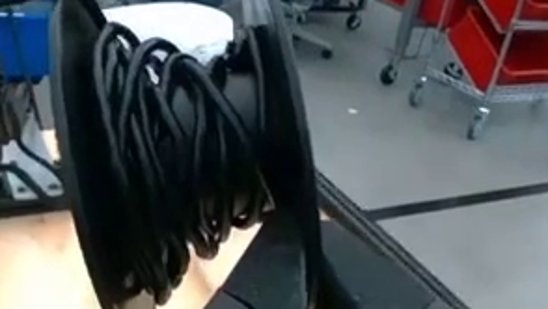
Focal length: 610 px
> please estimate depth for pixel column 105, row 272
0.11 m.
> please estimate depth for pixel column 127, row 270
0.11 m.
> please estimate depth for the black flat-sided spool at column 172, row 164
0.11 m.
